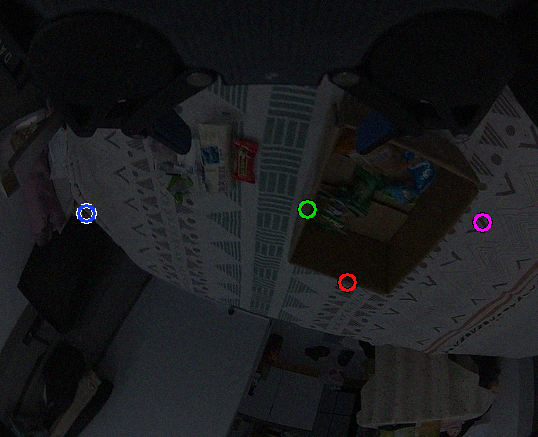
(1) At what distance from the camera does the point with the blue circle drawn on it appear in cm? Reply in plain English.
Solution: The camera depth at the point with the blue circle drawn on it is 56.9 cm.
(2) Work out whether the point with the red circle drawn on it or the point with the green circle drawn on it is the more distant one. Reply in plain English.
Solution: Of the point with the red circle drawn on it and the point with the green circle drawn on it, the more remote from the camera is the point with the red circle drawn on it.
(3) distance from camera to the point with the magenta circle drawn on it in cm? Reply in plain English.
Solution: The z-distance from the camera to the point with the magenta circle drawn on it is 28.3 cm.
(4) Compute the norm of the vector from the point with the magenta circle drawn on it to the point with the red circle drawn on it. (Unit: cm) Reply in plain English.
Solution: Measured in 3D, the distance from the point with the magenta circle drawn on it to the point with the red circle drawn on it is 23.9 cm.
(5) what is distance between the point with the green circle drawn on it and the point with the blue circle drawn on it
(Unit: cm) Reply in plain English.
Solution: The straight-line distance between the point with the green circle drawn on it and the point with the blue circle drawn on it is 65.0 cm.
